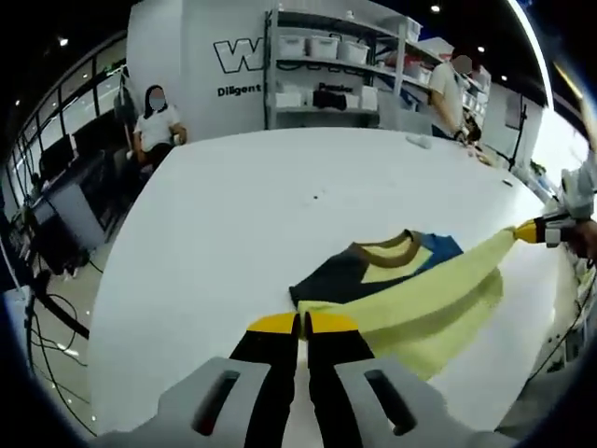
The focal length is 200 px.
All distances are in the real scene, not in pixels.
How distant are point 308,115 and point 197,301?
2458 mm

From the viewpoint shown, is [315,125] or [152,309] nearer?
[152,309]

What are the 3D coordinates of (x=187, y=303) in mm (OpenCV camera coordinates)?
(-160, 111, 226)

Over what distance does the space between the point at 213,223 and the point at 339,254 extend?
23.8cm

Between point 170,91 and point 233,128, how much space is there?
95.5 cm

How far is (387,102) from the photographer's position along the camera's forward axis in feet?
6.451

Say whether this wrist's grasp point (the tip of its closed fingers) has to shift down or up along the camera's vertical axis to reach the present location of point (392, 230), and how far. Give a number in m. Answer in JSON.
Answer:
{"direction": "up", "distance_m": 0.039}

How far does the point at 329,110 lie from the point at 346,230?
188.1 cm

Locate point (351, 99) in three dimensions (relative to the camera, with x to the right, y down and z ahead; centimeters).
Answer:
(53.8, -139.8, 187.0)

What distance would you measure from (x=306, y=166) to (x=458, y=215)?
1.449ft

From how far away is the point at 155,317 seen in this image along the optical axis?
200 millimetres

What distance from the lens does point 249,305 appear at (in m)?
0.236

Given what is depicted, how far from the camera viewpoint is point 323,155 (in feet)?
2.003

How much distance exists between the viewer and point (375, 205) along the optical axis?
1.344ft

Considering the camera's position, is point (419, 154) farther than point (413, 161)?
Yes

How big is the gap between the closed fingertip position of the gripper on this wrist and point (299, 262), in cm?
16.9

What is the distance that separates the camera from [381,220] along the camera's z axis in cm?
37.1

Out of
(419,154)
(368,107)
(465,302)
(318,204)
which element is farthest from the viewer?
(368,107)

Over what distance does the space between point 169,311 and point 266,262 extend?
16.7 cm

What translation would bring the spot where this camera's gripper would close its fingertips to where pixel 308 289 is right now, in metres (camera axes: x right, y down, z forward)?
(0.009, 0.037, 0.129)

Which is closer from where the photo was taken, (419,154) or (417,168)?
(417,168)

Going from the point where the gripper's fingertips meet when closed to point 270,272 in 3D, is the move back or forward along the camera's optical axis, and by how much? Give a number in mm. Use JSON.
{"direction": "forward", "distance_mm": 154}

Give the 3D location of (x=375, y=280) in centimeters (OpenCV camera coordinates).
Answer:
(10.3, 8.1, 26.3)

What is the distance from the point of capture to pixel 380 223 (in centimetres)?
36.6

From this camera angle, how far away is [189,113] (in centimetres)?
179.0

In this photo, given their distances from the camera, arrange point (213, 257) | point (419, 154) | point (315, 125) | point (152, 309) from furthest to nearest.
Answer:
1. point (315, 125)
2. point (419, 154)
3. point (213, 257)
4. point (152, 309)

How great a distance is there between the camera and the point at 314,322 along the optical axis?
9.5cm
